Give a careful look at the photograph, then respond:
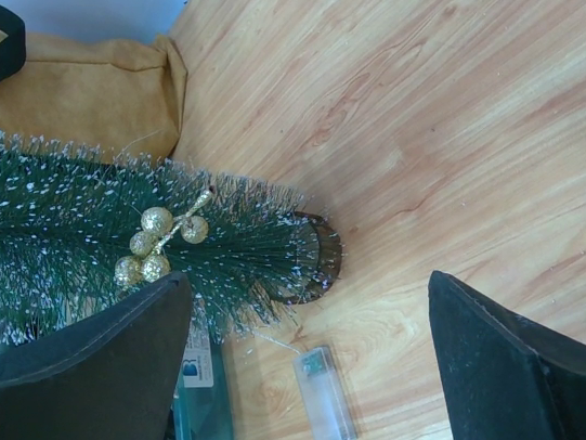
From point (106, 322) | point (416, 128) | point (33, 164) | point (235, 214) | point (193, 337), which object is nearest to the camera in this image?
point (106, 322)

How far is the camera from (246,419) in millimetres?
462

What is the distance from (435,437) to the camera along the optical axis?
312 millimetres

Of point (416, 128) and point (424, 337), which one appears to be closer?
point (424, 337)

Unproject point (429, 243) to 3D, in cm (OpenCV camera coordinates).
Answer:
(9.9, 1.7, 33.4)

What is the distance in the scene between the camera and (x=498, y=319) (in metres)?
0.099

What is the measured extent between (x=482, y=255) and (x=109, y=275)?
8.97 inches

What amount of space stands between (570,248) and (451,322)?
0.619 feet

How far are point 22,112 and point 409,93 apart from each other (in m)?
0.402

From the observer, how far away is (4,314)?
0.207 m

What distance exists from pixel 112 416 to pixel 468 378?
0.258 ft

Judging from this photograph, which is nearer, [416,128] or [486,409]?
[486,409]

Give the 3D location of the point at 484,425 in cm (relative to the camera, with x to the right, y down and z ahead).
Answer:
(4.1, 4.4, 9.7)

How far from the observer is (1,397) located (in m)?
0.061

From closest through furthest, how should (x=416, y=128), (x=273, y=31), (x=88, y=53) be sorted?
(x=416, y=128)
(x=273, y=31)
(x=88, y=53)

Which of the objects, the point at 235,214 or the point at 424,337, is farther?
the point at 424,337

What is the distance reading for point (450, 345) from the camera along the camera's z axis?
12.1 centimetres

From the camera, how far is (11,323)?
209 mm

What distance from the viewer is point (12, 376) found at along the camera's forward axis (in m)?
0.072

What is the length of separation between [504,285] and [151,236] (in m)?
0.216

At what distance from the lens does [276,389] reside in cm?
43.3

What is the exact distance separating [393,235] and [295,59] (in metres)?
0.222

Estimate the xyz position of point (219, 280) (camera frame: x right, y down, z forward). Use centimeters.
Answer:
(-4.5, 3.7, 28.7)
